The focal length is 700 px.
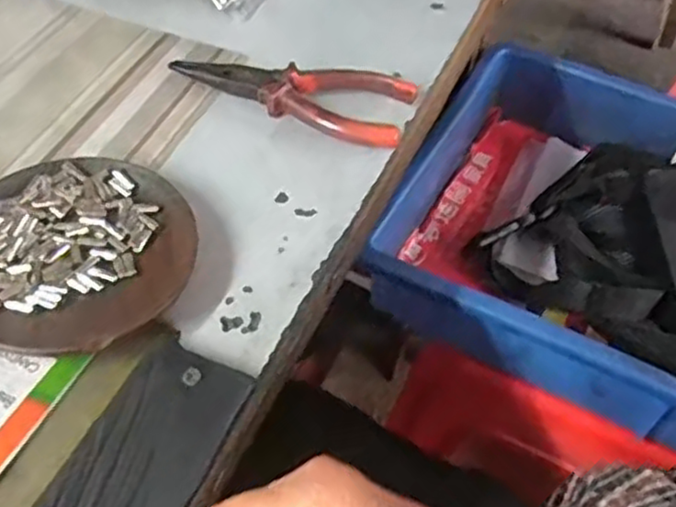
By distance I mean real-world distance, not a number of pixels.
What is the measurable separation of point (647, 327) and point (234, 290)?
0.31 m

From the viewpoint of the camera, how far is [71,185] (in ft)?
1.16

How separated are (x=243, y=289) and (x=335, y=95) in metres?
0.15

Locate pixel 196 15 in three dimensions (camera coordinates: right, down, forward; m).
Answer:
(-0.098, -0.164, 0.481)

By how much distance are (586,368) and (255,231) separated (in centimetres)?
22.9

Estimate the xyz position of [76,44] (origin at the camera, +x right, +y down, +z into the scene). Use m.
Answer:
(-0.169, -0.135, 0.451)

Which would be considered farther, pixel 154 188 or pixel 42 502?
pixel 154 188

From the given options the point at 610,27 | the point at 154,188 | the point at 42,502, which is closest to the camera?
the point at 42,502

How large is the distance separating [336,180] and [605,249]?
30.3 centimetres

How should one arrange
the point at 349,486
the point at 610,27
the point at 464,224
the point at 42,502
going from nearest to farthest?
the point at 349,486 < the point at 42,502 < the point at 464,224 < the point at 610,27

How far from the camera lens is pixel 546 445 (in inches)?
20.65

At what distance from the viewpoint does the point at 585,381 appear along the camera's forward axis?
0.46m

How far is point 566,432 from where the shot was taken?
0.51m

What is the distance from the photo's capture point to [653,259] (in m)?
0.54

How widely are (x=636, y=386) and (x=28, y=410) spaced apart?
33.9cm

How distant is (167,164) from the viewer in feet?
1.26

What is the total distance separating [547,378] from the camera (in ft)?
1.58

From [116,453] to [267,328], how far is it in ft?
0.28

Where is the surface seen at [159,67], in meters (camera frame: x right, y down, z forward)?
(-0.112, -0.117, 0.438)

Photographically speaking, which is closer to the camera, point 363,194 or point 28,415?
point 28,415

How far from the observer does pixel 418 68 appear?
0.46 m

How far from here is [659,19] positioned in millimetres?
1652
